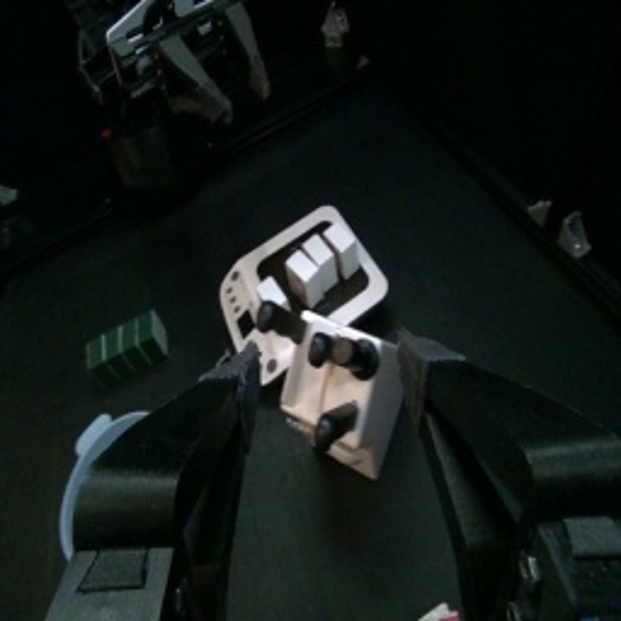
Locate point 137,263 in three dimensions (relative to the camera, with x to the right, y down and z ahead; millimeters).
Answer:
(-287, -56, 620)

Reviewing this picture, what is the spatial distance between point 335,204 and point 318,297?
0.580 feet

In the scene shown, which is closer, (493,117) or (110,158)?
(493,117)

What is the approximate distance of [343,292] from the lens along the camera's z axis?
461 millimetres

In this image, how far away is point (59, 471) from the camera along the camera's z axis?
453 mm

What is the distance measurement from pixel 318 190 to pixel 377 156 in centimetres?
10.8

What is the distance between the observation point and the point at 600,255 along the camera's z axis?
419 millimetres

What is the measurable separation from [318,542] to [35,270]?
0.63 m

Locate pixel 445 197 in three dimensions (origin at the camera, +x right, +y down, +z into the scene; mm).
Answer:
(193, -121, 553)

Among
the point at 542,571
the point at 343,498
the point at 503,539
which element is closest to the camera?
the point at 542,571

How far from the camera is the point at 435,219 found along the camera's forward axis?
1.754 feet

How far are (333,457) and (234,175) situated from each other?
17.67 inches

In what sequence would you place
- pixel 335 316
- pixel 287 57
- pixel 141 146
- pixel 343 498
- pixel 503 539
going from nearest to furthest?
pixel 503 539 < pixel 343 498 < pixel 335 316 < pixel 141 146 < pixel 287 57

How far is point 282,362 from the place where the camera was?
431mm

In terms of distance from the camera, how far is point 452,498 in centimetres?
10.7

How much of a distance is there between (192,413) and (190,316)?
464 millimetres

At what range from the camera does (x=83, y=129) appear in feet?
2.55

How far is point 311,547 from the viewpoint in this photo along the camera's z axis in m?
0.36

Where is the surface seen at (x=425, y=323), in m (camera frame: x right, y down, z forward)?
(0.135, 0.013, 0.454)

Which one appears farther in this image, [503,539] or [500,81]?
[500,81]

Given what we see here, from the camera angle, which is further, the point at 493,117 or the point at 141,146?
the point at 141,146

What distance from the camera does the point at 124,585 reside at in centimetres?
6.7

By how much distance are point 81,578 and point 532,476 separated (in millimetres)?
84
